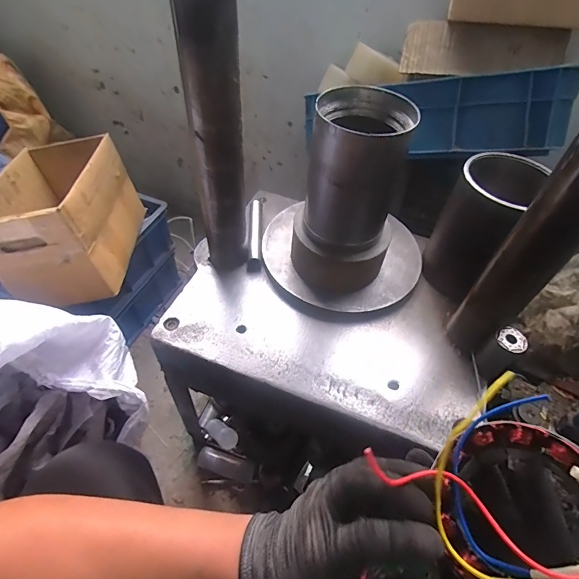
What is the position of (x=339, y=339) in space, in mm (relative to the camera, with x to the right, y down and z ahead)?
(72, 72, 533)

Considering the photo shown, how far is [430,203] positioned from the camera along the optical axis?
77.0 centimetres

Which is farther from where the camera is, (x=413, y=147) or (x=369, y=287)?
(x=413, y=147)

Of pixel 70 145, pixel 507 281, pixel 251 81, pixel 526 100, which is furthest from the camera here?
pixel 251 81

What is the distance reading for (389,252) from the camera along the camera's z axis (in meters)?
0.629

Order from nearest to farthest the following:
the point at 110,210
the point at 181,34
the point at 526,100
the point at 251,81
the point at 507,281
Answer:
the point at 181,34
the point at 507,281
the point at 526,100
the point at 110,210
the point at 251,81

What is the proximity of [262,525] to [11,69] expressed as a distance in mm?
1278

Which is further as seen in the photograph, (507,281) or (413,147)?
(413,147)

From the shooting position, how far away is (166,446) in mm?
837

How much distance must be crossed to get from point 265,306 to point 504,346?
12.91 inches

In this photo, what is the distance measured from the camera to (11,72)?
0.999m

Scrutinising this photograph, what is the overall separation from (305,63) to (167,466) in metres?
1.034

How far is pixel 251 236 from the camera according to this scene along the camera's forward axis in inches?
24.62

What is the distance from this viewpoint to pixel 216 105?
1.346ft

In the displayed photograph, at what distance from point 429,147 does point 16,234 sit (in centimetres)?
70.3

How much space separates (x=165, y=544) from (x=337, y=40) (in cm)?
106.0

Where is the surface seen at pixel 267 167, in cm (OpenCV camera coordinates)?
(-6.7, -38.0, 115.7)

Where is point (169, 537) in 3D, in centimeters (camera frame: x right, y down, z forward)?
(-9.8, 20.1, 30.1)

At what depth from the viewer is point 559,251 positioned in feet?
1.256

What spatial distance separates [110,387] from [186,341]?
11.1 cm

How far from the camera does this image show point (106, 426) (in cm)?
58.7

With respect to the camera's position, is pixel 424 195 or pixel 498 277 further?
pixel 424 195

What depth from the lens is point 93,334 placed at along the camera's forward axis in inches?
21.18
